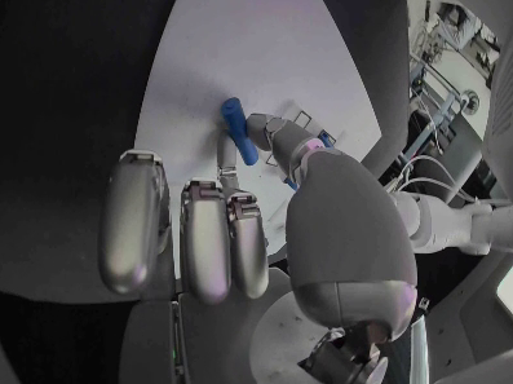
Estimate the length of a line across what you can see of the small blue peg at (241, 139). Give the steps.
True span ≈ 5.2 cm
Edges: (227, 100), (250, 165)
Apparent span = sqrt((250 - 227)^2 + (165 - 100)^2) = 69 px
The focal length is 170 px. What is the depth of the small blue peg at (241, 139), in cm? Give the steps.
Depth = focal length * true span / apparent span = 170 * 5.2 / 69 = 12.8 cm
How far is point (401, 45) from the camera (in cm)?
17.8
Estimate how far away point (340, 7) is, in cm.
11.2
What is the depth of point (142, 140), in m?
0.106
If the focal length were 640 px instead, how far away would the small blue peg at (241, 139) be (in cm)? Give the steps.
Depth = focal length * true span / apparent span = 640 * 5.2 / 69 = 48.2 cm
